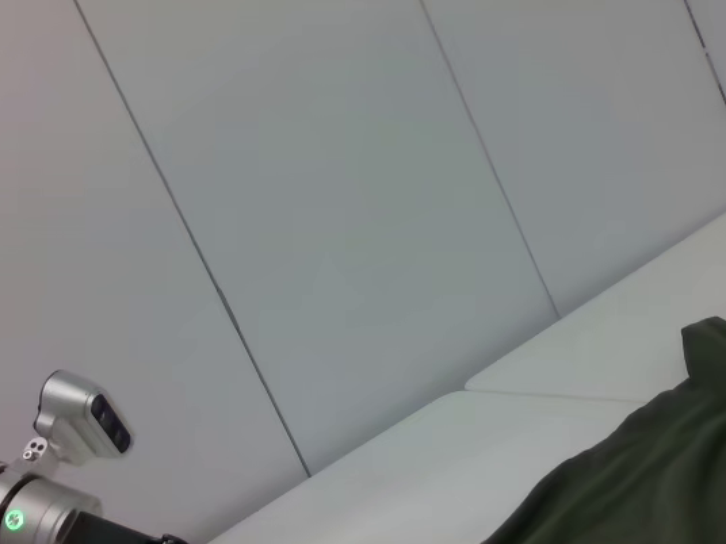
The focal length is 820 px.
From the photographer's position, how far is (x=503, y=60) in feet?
3.456

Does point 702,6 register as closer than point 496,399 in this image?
No

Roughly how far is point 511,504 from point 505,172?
21.00 inches

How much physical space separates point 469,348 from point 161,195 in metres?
0.415

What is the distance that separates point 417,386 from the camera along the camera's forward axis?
985mm

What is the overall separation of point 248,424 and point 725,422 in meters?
0.498

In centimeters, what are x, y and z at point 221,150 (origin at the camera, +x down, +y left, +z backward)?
(-13.3, 15.5, -90.0)

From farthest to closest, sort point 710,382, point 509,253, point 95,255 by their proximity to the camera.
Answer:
point 509,253 → point 95,255 → point 710,382

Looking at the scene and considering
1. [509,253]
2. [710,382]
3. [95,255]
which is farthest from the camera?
[509,253]

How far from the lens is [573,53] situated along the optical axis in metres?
1.092

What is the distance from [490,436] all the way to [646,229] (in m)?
0.503

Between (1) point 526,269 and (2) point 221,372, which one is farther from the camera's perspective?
(1) point 526,269

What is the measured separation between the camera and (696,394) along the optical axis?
2.071ft

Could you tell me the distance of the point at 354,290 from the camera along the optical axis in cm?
95.8

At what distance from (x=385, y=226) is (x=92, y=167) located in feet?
1.108

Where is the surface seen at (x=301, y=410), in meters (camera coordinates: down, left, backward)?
(0.156, 0.069, -0.921)

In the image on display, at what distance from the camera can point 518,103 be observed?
1.062m

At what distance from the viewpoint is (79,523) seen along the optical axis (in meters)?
0.487

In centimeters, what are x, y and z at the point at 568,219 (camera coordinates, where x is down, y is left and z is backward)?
(-6.9, -27.1, -109.0)

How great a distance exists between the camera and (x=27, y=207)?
0.814m

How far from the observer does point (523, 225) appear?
106.3cm

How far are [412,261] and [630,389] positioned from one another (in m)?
0.336
